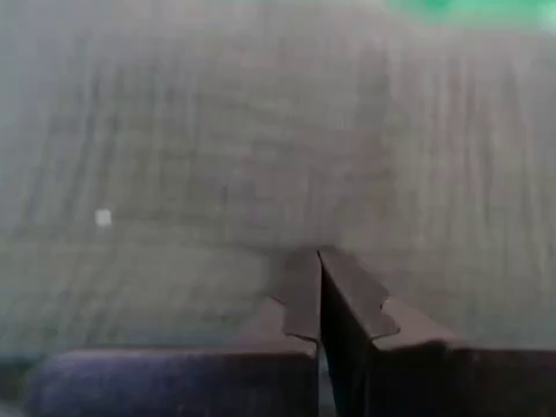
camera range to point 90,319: 10.4 cm.
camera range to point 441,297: 12.1 cm.
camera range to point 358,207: 12.3 cm.
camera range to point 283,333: 6.1 cm.
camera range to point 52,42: 11.4 cm.
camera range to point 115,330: 10.5 cm.
